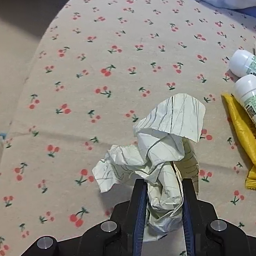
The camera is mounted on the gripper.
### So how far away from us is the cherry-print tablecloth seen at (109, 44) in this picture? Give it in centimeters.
Depth: 25.5 centimeters.

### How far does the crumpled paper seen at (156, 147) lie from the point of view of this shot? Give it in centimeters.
About 9.9 centimeters.

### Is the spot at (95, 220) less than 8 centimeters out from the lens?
No.

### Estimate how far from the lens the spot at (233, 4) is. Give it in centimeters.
Depth: 30.3 centimeters.

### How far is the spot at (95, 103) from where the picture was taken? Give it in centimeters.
The depth is 21.7 centimeters.

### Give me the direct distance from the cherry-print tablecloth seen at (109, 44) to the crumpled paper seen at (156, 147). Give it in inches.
Estimated: 7.8 inches.

